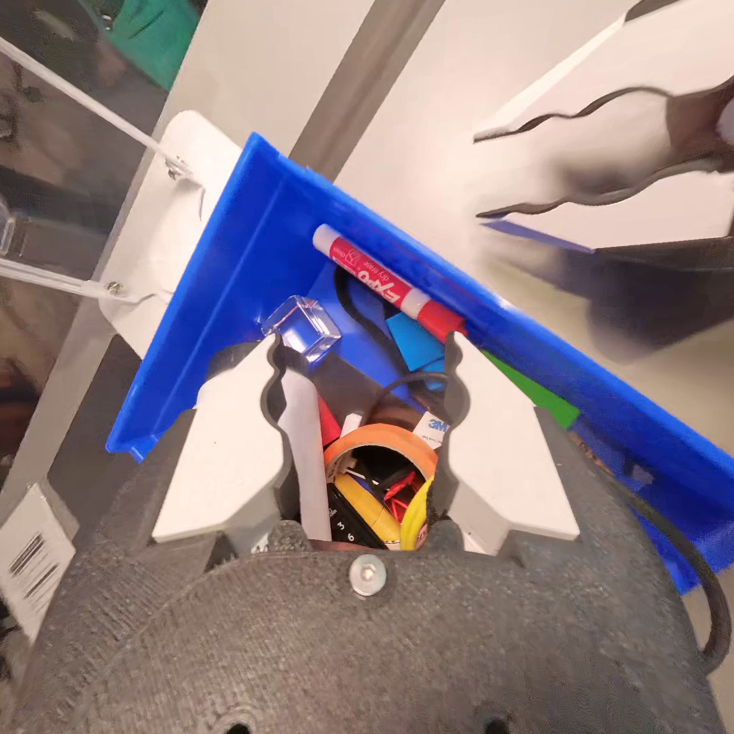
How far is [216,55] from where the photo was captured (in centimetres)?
26.2

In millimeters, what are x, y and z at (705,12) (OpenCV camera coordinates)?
(104, -109, 94)

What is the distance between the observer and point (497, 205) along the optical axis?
20.3 cm

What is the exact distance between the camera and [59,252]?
4.531 ft

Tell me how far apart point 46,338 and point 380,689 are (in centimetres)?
259.2

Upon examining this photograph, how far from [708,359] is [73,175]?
2426 mm

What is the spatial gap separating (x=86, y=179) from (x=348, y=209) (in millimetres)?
2186

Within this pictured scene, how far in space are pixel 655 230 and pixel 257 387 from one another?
0.167 metres

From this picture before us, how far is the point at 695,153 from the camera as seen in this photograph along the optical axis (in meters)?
0.147

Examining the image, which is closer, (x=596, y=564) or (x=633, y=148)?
(x=596, y=564)

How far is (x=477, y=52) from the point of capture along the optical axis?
7.80 inches

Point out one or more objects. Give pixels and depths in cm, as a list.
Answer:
- white cylindrical bottle [306,449]: 17.2 cm
- blue plastic bin [246,254]: 18.1 cm

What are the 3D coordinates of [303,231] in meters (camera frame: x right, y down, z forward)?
(-0.042, -0.089, 0.203)

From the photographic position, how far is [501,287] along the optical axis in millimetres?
207

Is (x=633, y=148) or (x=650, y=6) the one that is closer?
(x=650, y=6)

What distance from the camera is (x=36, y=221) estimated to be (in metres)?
1.248

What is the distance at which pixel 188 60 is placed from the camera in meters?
0.271

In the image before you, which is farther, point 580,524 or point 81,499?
point 81,499
